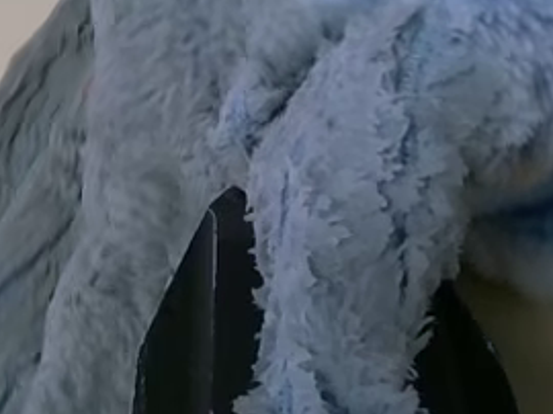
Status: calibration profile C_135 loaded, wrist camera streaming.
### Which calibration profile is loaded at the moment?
C_135

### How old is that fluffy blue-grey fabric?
Can't tell from the photo.

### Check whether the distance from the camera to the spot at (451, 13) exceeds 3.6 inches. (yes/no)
yes

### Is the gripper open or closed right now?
It looks open, with its fingers spread apart.

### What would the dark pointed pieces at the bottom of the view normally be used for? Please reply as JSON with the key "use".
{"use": "gripping and holding objects"}

